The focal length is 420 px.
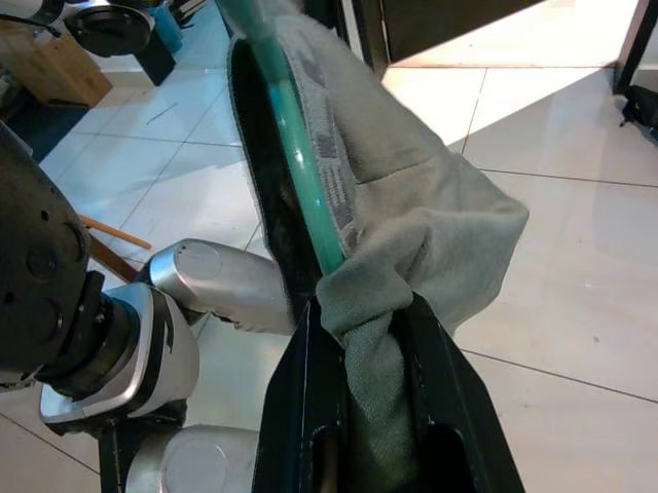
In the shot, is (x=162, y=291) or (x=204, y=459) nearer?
(x=204, y=459)

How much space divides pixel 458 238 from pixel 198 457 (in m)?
0.265

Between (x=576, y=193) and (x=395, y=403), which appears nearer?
(x=395, y=403)

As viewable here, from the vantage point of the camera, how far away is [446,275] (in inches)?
4.75

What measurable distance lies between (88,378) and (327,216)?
0.268 m

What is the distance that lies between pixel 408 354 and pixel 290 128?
2.44 inches

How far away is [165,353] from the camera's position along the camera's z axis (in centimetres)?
32.2

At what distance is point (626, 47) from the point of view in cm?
99.6

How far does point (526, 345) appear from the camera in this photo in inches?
34.26

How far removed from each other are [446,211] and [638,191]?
1.065 meters

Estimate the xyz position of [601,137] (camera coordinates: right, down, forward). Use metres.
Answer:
(0.688, -0.262, 1.041)

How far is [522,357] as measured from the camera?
0.861m

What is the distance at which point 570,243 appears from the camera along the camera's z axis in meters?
0.938

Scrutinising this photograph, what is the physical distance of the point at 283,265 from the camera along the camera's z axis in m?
0.114

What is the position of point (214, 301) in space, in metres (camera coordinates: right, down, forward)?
(-0.122, 0.064, 0.439)

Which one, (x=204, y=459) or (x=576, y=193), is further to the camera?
(x=576, y=193)

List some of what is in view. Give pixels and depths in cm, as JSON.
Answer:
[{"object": "teal bar", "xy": [298, 165], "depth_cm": 9.5}]

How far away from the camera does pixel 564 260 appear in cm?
92.5
